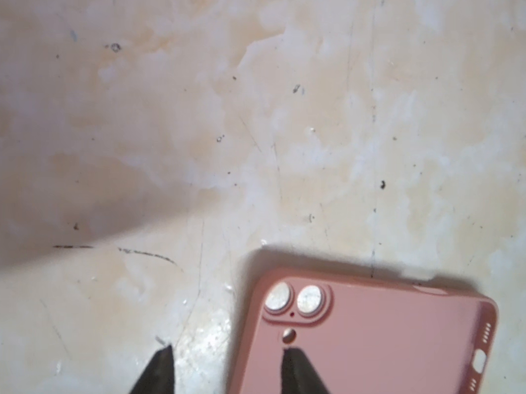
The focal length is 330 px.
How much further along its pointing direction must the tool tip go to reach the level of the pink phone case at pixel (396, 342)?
6.3 cm.
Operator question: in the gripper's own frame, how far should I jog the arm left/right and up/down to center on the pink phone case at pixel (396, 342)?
Right 9.3 cm and down 6.8 cm.
